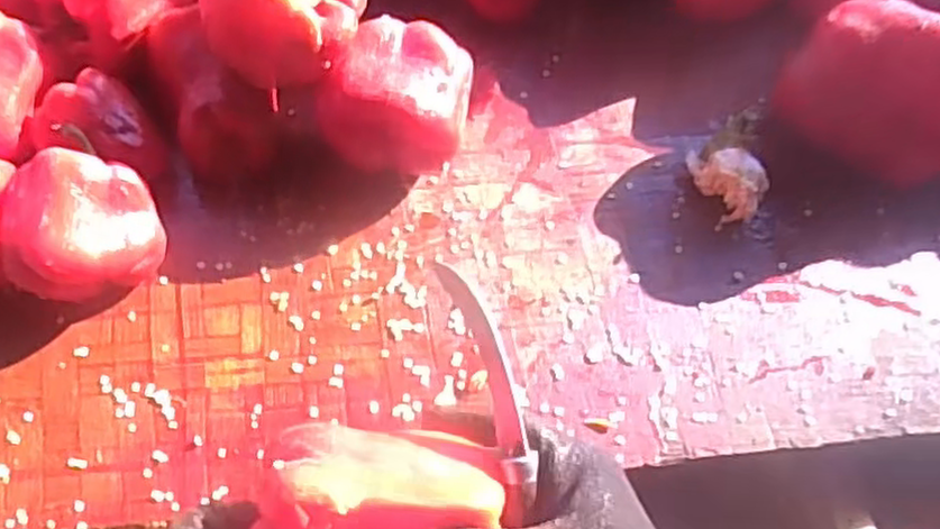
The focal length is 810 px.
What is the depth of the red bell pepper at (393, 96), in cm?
48.7
